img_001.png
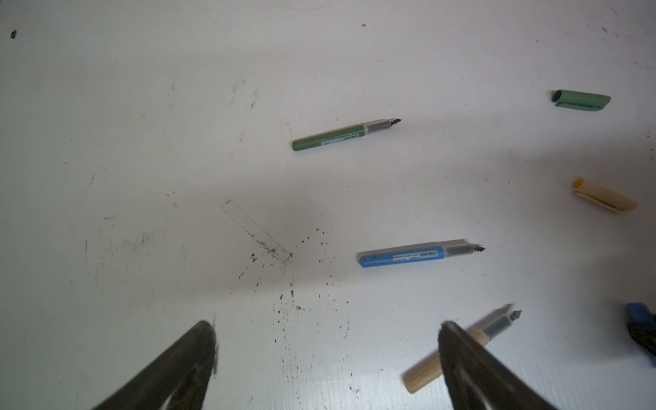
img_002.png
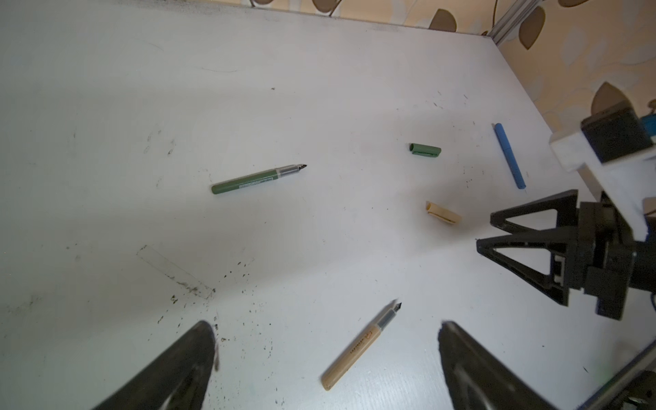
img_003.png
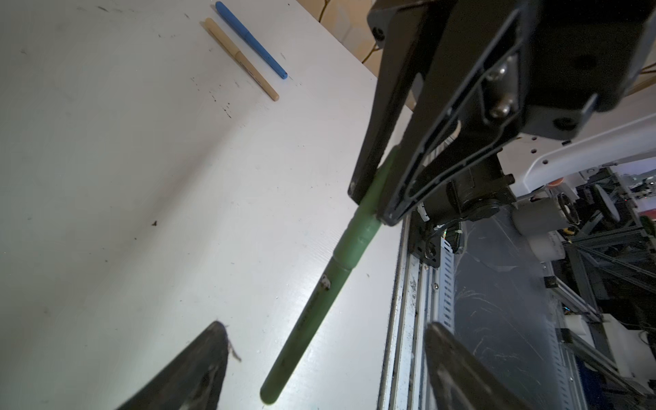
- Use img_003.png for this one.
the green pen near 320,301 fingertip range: 1.6 centimeters
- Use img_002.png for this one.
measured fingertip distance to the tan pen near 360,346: 18.9 centimeters
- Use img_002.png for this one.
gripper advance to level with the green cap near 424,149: 32.4 centimeters
